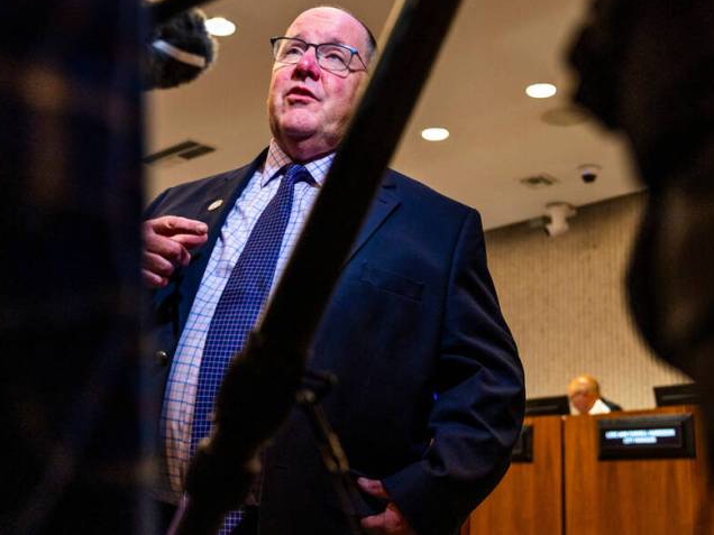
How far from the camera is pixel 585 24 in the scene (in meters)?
0.26

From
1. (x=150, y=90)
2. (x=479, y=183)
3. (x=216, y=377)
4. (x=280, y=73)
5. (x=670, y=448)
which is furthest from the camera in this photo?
(x=479, y=183)

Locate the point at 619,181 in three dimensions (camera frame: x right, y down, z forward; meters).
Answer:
(2.04, -0.67, 6.95)

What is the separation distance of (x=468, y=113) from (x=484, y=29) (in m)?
1.10

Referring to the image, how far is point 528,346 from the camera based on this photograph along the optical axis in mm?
8179

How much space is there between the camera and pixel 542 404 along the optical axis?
19.4ft

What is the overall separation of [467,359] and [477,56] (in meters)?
3.97

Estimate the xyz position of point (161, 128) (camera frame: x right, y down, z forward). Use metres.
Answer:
(-1.35, -0.97, 6.40)

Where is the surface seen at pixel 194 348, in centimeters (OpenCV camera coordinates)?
(-23, 12, 133)

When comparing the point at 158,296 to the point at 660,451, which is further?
the point at 660,451

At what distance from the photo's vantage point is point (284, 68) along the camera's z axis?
172cm

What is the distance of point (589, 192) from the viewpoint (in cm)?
727

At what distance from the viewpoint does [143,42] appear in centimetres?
29

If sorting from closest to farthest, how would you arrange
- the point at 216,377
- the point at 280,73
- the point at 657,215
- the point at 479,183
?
the point at 657,215
the point at 216,377
the point at 280,73
the point at 479,183

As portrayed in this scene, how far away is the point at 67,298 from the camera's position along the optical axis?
9.8 inches

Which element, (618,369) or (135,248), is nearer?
(135,248)

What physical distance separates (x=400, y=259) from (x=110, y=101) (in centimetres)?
118

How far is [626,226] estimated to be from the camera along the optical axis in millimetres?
7378

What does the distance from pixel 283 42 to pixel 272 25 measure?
3396 mm

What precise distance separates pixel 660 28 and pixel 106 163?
0.51 feet

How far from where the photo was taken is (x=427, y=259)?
4.76 feet

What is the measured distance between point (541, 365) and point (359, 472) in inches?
273

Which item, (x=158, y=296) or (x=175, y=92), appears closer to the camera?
(x=158, y=296)
